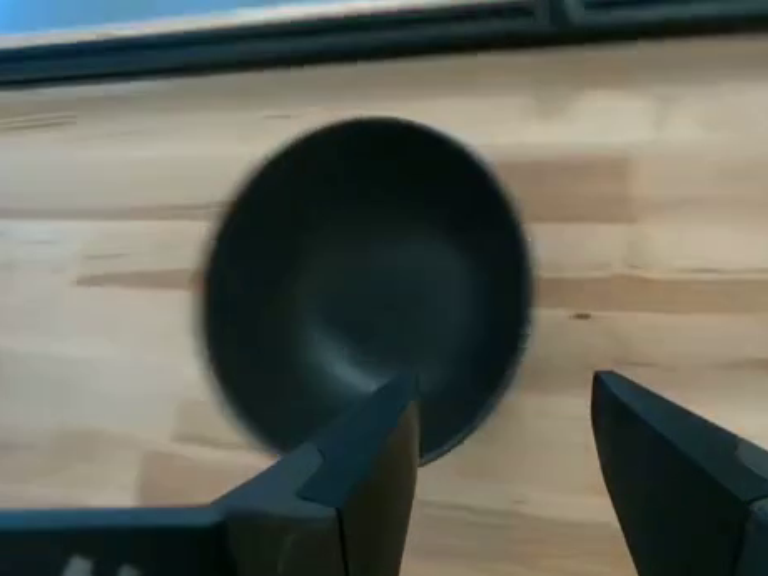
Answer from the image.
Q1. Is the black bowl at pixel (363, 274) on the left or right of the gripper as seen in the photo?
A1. left

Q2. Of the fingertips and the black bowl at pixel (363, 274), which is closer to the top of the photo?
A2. the black bowl at pixel (363, 274)

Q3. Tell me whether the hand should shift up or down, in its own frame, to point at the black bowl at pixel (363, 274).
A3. down

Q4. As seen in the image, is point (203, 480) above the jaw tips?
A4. no

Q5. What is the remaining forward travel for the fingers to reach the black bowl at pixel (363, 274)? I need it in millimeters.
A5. 181

